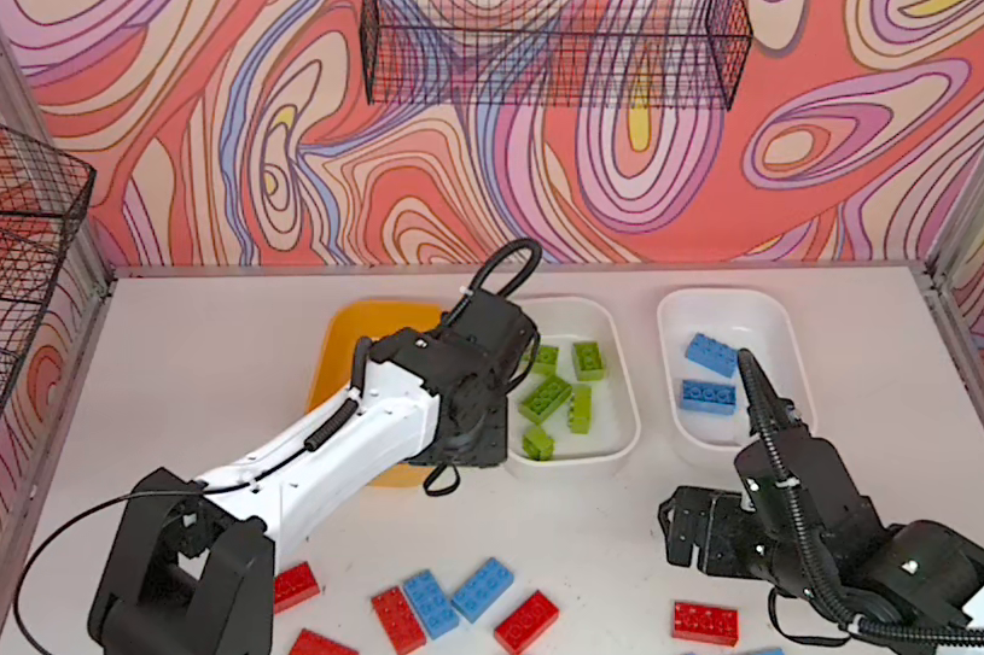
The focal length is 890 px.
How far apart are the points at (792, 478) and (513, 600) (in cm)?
41.7
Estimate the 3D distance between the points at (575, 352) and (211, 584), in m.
0.708
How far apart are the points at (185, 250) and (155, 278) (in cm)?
6.3
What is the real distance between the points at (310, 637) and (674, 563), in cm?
38.2
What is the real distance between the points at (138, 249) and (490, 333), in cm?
74.5
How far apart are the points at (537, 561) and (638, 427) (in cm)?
18.7
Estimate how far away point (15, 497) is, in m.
1.065
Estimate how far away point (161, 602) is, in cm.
51.1
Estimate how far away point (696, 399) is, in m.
1.076
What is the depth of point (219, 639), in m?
0.481
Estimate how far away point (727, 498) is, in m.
0.705
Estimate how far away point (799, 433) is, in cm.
62.7
